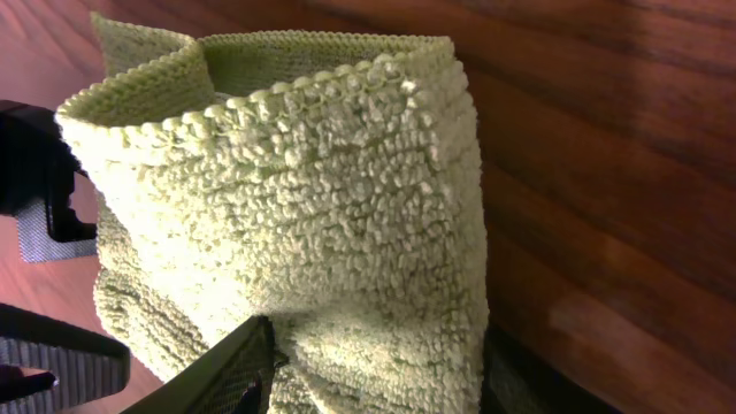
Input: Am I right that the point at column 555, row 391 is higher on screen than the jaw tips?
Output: no
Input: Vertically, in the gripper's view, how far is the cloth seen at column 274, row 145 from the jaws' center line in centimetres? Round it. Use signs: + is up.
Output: 5
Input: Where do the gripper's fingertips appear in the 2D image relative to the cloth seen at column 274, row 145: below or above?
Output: below
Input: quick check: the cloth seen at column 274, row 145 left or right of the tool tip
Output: left
